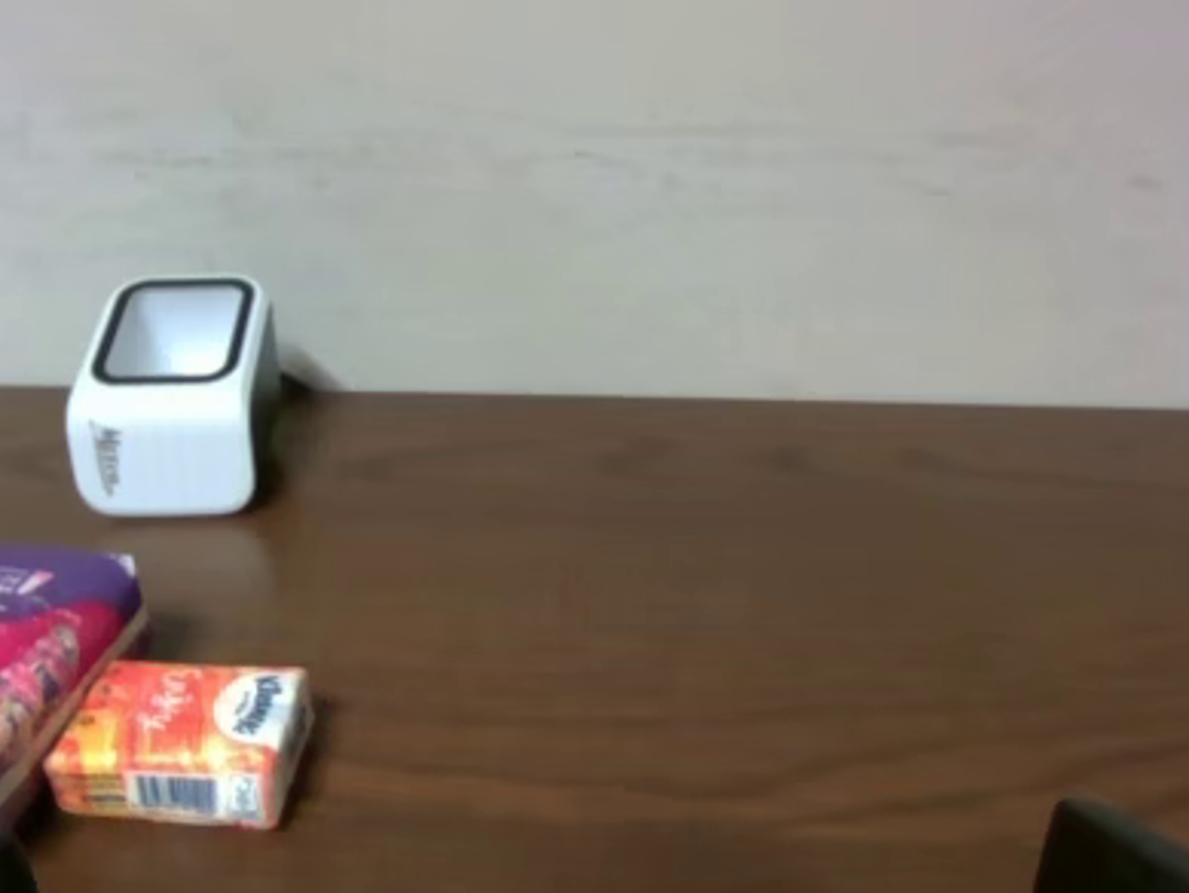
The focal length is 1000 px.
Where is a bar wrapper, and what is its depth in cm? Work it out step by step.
Location: (181, 738)
Opposite edges: (63, 739), (301, 749)
Apparent span = sqrt((301 - 63)^2 + (749 - 739)^2) = 238 px
Physical span: about 7.4 cm
Distance from the camera = focal length * physical span / apparent span = 1000 * 7.4 / 238 = 31.1 cm
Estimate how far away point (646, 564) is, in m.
0.44
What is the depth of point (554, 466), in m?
0.53
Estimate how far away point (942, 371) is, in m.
0.57
